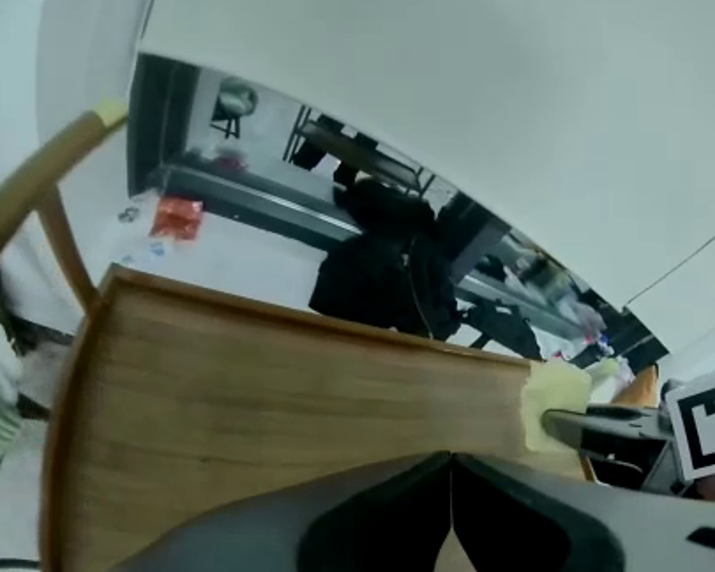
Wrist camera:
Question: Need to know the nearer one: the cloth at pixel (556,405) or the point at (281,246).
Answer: cloth at pixel (556,405)

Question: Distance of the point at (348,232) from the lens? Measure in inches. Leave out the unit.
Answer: 32.2

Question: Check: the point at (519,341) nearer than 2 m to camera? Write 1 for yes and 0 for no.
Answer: 1

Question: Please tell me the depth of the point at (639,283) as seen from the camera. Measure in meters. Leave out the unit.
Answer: 0.678

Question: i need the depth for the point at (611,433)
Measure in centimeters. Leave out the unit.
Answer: 12.1

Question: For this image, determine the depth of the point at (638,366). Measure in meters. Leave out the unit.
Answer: 1.321

